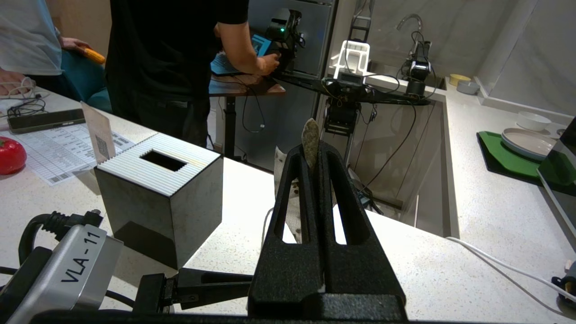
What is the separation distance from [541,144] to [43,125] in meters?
1.490

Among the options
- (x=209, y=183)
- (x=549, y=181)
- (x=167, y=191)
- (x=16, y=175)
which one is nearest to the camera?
(x=167, y=191)

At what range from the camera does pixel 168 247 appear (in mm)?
440

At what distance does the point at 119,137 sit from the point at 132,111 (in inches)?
11.41

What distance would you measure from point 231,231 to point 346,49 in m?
1.133

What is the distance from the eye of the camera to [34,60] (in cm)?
84.4

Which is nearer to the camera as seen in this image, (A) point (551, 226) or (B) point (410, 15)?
(A) point (551, 226)

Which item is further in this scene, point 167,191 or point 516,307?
point 516,307

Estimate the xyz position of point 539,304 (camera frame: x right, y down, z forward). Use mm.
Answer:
(422, 232, 484)

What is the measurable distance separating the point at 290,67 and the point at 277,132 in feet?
1.583

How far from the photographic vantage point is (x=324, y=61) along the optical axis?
1.605 m

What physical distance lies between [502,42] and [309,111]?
3.436 feet

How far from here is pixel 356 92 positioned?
1.287m

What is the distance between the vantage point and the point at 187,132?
1.024 meters

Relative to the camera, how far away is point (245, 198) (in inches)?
24.67

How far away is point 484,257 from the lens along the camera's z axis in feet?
1.843

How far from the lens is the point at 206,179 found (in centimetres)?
46.1

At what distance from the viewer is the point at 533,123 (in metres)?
1.157

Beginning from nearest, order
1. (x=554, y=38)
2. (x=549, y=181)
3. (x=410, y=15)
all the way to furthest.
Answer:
(x=549, y=181) → (x=554, y=38) → (x=410, y=15)

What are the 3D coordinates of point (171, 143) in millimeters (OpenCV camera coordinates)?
(-198, -38, 491)

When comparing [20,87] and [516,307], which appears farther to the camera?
[20,87]

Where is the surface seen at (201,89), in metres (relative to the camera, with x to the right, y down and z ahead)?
(-0.303, -0.268, 1.015)

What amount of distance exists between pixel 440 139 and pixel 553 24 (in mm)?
638
